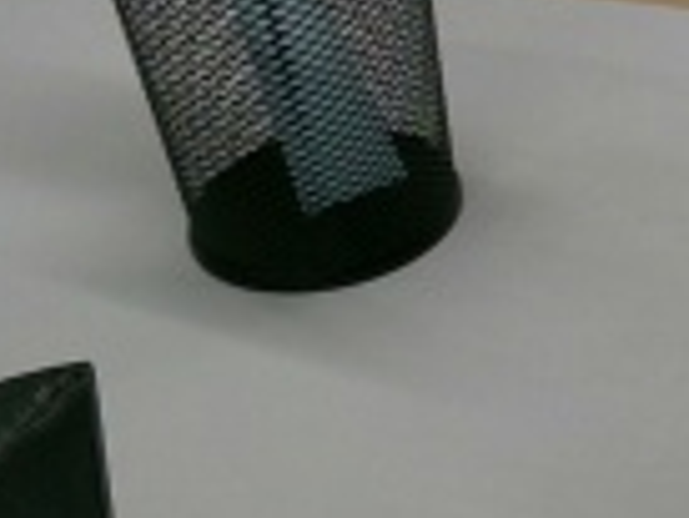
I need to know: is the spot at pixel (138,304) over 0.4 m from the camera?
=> No.
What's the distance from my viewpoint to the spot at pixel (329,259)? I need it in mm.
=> About 302 mm.
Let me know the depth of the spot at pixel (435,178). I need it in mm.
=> About 309 mm.
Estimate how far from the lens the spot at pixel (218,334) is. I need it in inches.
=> About 12 in.
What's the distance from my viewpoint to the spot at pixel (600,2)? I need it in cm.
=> About 44 cm.
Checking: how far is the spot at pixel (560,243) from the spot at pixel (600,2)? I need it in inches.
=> About 7 in.
